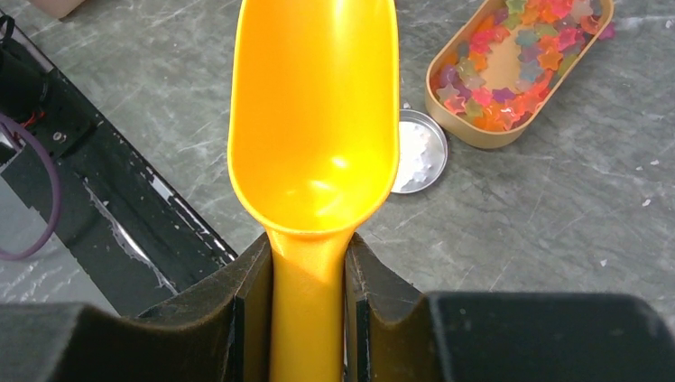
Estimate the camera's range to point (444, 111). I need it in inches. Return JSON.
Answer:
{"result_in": 13.8}
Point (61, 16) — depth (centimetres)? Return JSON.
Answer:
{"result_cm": 49.3}
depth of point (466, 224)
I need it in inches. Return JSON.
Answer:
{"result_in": 14.1}
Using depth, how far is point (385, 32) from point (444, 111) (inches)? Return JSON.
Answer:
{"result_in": 8.8}
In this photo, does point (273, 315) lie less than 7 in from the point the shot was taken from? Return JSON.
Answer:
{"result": true}
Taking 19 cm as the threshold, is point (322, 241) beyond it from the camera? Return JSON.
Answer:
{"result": false}
